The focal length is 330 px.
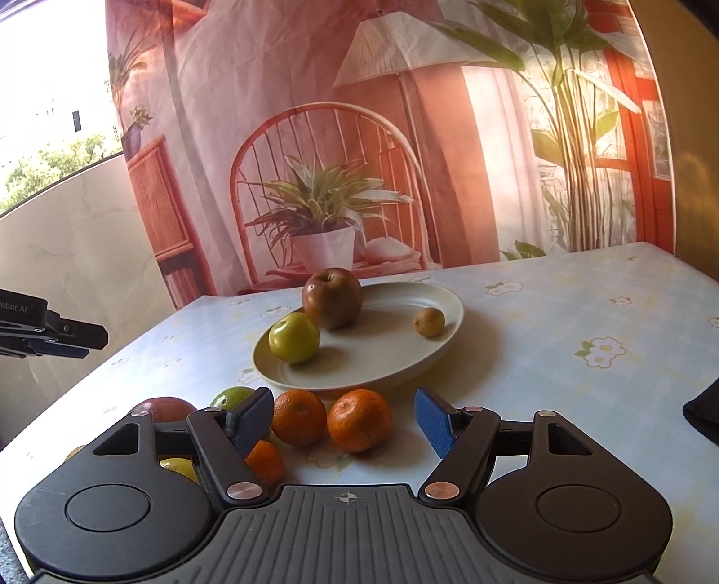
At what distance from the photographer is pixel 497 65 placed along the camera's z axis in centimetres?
39.4

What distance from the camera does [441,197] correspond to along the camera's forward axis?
53.7 centimetres

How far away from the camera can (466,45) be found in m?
0.391

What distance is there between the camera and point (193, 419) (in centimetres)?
8.5

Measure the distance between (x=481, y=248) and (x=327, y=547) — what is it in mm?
593

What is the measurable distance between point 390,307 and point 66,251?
1048 millimetres

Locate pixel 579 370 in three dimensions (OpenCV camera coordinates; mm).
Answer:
(166, 40, 193)

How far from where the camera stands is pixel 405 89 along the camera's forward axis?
1.515 ft

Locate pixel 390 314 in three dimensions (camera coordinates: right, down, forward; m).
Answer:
(0.047, 0.000, 0.349)

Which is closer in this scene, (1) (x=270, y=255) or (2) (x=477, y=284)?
(2) (x=477, y=284)

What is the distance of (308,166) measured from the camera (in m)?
0.580

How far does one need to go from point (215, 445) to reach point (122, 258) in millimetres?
1113

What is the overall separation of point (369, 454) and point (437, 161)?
488mm

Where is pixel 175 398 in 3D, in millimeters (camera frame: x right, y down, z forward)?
(-116, 58, 206)

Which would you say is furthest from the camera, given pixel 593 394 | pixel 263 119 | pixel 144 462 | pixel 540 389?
pixel 263 119

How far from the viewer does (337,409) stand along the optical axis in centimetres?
19.5

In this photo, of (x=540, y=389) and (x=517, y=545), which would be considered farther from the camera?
(x=540, y=389)

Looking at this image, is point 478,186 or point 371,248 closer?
point 478,186

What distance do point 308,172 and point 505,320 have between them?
457 mm

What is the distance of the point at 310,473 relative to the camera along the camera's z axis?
18.7 cm

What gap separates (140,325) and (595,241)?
126.4 cm

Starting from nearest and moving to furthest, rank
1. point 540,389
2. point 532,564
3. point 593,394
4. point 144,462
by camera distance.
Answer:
1. point 532,564
2. point 144,462
3. point 593,394
4. point 540,389

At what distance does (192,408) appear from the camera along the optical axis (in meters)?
0.207
